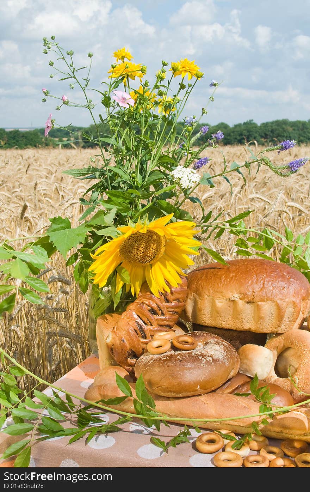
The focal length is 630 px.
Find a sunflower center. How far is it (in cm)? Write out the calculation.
Position in the image: (143, 247)
Edge pixels: (119, 253), (165, 242)
Span in the image = sqrt((165 - 119)**2 + (253 - 242)**2) = 47 px
Real span ~ 10.1 cm
Distance from the camera = focal length * real span / span in the image = 630 * 10.1 / 47 = 135.4 cm
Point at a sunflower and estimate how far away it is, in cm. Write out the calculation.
Position in the image: (147, 255)
Edge pixels: (91, 270), (198, 241)
Span in the image = sqrt((198 - 91)**2 + (270 - 241)**2) = 111 px
Real span ~ 24.1 cm
Distance from the camera = focal length * real span / span in the image = 630 * 24.1 / 111 = 136.8 cm
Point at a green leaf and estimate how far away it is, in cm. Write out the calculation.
Position in the image: (65, 235)
Edge pixels: (49, 227), (82, 242)
Span in the image = sqrt((82 - 49)**2 + (242 - 227)**2) = 36 px
Real span ~ 7.6 cm
Distance from the camera = focal length * real span / span in the image = 630 * 7.6 / 36 = 133.0 cm
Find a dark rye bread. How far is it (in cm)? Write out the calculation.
Position in the image: (190, 367)
Edge pixels: (136, 377), (237, 356)
Span in the image = sqrt((237 - 136)**2 + (377 - 356)**2) = 103 px
Real span ~ 20.8 cm
Distance from the camera = focal length * real span / span in the image = 630 * 20.8 / 103 = 127.2 cm
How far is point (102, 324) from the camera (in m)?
1.439
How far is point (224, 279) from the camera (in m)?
1.433
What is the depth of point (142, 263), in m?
1.395
